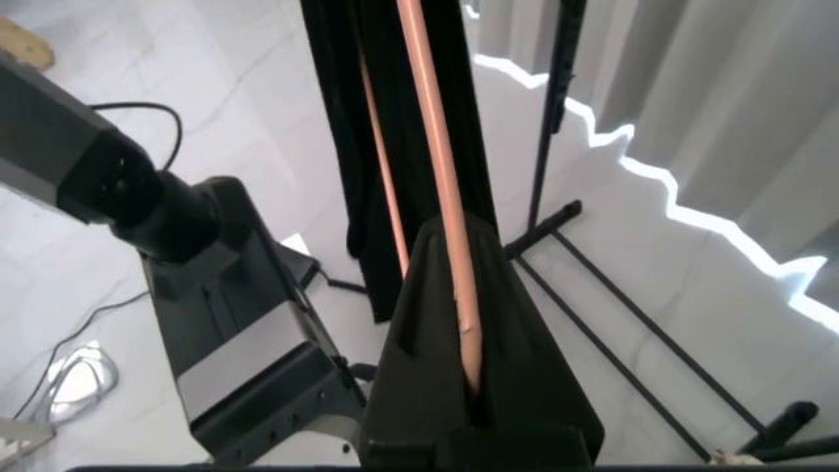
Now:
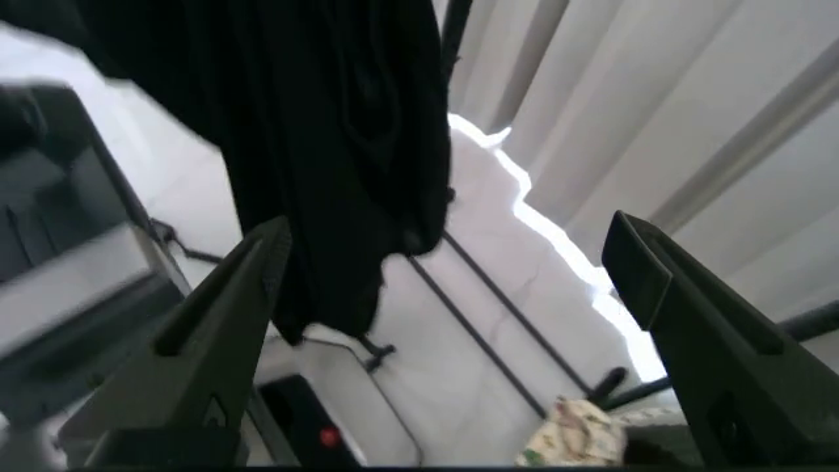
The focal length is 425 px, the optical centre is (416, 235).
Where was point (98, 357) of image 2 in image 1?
[271, 413]
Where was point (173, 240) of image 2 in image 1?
[318, 271]
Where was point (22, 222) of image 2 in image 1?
[213, 300]
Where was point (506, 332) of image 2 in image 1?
[650, 356]
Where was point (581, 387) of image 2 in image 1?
[750, 422]
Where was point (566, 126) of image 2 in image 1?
[711, 127]
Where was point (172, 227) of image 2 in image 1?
[316, 259]
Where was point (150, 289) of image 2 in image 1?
[304, 354]
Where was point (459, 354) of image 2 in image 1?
[596, 379]
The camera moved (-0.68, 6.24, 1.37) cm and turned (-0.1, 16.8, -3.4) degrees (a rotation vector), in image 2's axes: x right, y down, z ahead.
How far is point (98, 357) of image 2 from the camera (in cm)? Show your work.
Same point in image 1: (271, 413)
Lens distortion: small
With the camera's turn undone = (271, 413) rotated by (0.1, -16.8, 3.4) degrees = (98, 428)
Parallax in y = 428 − 357 = 71 px
Pixels from centre = 428 − 235 = 193 px
Depth = (focal length × move down − pixels from centre × move ahead) ÷ parallax = (425 × 6.24 − 193 × 1.37) ÷ 71 = (2652 − 264.41) ÷ 71 = 2387.59 ÷ 71 = 33.6 cm
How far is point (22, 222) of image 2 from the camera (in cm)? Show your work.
Same point in image 1: (213, 300)
Lens distortion: small
With the camera's turn undone = (213, 300) rotated by (0.1, -16.8, 3.4) degrees = (24, 294)
Parallax in y = 294 − 222 = 72 px
Pixels from centre = 294 − 235 = 59 px
Depth = (focal length × move down − pixels from centre × move ahead) ÷ parallax = (425 × 6.24 − 59 × 1.37) ÷ 72 = (2652 − 80.83) ÷ 72 = 2571.17 ÷ 72 = 35.7 cm
